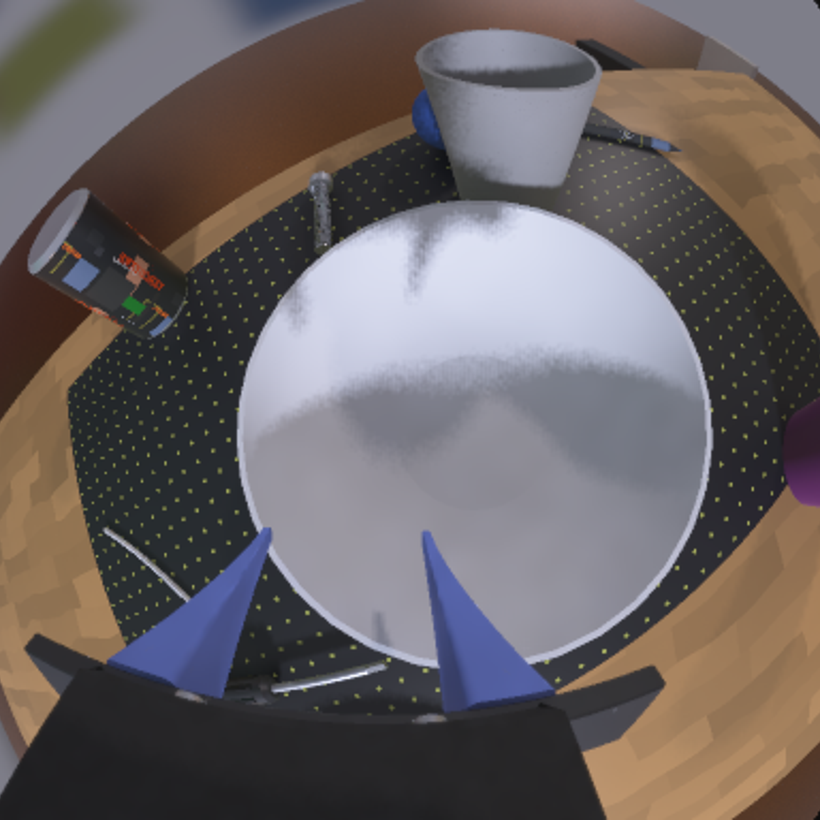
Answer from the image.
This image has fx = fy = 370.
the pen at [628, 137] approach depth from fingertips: 15 cm
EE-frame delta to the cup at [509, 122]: 7 cm right, 16 cm up, 5 cm forward
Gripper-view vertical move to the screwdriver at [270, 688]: down
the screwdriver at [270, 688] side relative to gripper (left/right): left
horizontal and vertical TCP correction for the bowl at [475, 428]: 6 cm right, 1 cm up
